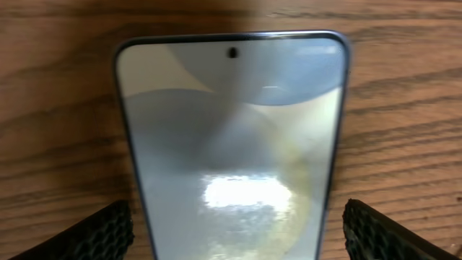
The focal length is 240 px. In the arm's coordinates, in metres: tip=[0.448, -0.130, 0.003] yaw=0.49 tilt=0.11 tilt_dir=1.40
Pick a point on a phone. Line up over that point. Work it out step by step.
Phone: at (232, 97)
Where the gripper would land: (228, 200)
Error right in the picture ≈ 0.002 m
Error up in the picture ≈ 0.046 m
Picture right, in the arm's axes = (cos(yaw), sin(yaw)) = (cos(0.49), sin(0.49)) = (0.882, 0.471)
Picture up, in the arm's axes = (-sin(yaw), cos(yaw)) = (-0.471, 0.882)
Move = error right × picture right + error up × picture up = 0.002 × (0.882, 0.471) + 0.046 × (-0.471, 0.882) = (-0.020, 0.042) m
New position = tip + move = (0.448, -0.130) + (-0.020, 0.042) = (0.428, -0.088) m
Length of the move = √((-0.020)² + 0.042²) = 0.047 m
Lined up before the move (within 0.02 m)? 0.047 ≥ 0.02, so no
